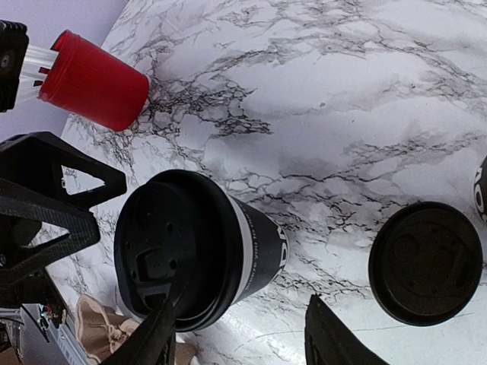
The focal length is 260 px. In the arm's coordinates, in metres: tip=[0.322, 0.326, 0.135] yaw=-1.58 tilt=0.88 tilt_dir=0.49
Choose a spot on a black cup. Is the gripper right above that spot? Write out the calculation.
Black cup: pixel (193, 246)
Spot straight below the gripper: (315, 280)
Error right in the image ≈ -0.020 m
Error up in the image ≈ 0.027 m
Image right, in the arm's axes = (cos(yaw), sin(yaw)) = (cos(-1.58), sin(-1.58)) = (-0.009, -1.000)
Image up, in the arm's axes = (-sin(yaw), cos(yaw)) = (1.000, -0.009)
Move = error right · image right + error up · image up = -0.020 · (-0.009, -1.000) + 0.027 · (1.000, -0.009) = (0.027, 0.020) m
Target = tip + move = (0.322, 0.326) + (0.027, 0.020) = (0.349, 0.346) m
Length of the move = √(0.027² + 0.020²) = 0.034 m
Lined up (within 0.02 m)? 0.034 ≥ 0.02, so no
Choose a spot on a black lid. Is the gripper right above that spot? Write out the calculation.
Black lid: pixel (424, 261)
Spot straight below the gripper: (315, 280)
Error right in the image ≈ 0.084 m
Error up in the image ≈ 0.009 m
Image right, in the arm's axes = (cos(yaw), sin(yaw)) = (cos(-1.58), sin(-1.58)) = (-0.009, -1.000)
Image up, in the arm's axes = (-sin(yaw), cos(yaw)) = (1.000, -0.009)
Move = error right · image right + error up · image up = 0.084 · (-0.009, -1.000) + 0.009 · (1.000, -0.009) = (0.008, -0.084) m
Target = tip + move = (0.322, 0.326) + (0.008, -0.084) = (0.330, 0.242) m
Length of the move = √(0.008² + (-0.084)²) = 0.084 m
Lined up (within 0.02 m)? 0.084 ≥ 0.02, so no
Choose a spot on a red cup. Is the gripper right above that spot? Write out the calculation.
Red cup: pixel (88, 83)
Spot straight below the gripper: (315, 280)
Error right in the image ≈ -0.237 m
Error up in the image ≈ 0.230 m
Image right, in the arm's axes = (cos(yaw), sin(yaw)) = (cos(-1.58), sin(-1.58)) = (-0.009, -1.000)
Image up, in the arm's axes = (-sin(yaw), cos(yaw)) = (1.000, -0.009)
Move = error right · image right + error up · image up = -0.237 · (-0.009, -1.000) + 0.230 · (1.000, -0.009) = (0.232, 0.235) m
Target = tip + move = (0.322, 0.326) + (0.232, 0.235) = (0.554, 0.561) m
Length of the move = √(0.232² + 0.235²) = 0.330 m
Lined up (within 0.02 m)? 0.330 ≥ 0.02, so no
